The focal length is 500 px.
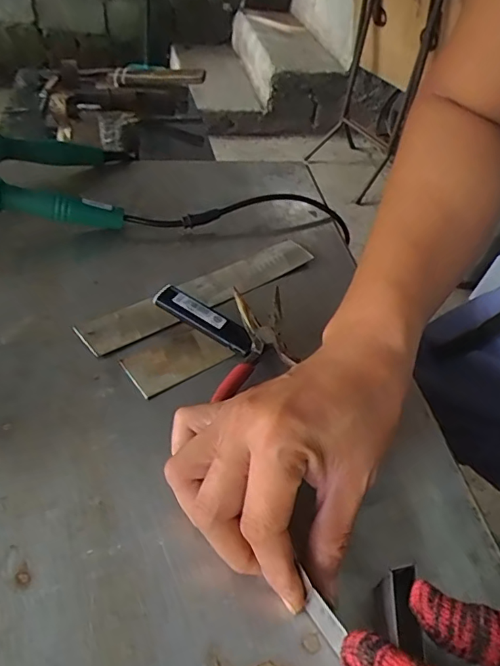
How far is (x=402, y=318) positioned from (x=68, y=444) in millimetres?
214

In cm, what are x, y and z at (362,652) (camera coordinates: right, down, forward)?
(4.6, 13.0, 20.2)

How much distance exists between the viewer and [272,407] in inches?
9.35

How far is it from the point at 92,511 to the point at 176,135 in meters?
1.033

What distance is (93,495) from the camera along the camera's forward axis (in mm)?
282

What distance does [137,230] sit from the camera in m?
0.468

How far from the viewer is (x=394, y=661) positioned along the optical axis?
193 mm

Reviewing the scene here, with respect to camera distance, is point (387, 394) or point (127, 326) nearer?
point (387, 394)

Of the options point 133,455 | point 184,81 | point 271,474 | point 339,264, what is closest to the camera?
point 271,474

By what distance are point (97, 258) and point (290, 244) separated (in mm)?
179

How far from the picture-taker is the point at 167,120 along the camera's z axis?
1.073 metres

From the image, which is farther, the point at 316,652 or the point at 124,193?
the point at 124,193

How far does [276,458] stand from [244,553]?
0.178 feet

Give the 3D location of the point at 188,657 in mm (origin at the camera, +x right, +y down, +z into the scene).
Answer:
(-29, 150, 230)

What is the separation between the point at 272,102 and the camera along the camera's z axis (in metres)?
2.540

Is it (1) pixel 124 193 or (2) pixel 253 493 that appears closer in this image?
(2) pixel 253 493

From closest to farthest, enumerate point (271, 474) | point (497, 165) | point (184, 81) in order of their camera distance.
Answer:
point (271, 474) → point (497, 165) → point (184, 81)

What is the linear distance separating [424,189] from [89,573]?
1.010 ft

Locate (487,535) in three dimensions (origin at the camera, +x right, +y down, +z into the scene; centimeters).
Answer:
(13.7, 11.7, 28.7)

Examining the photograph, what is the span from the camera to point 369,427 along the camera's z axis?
0.248 m

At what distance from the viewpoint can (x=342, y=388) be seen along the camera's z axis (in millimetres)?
249

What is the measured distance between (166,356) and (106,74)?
3.357 ft

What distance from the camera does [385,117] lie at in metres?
2.553
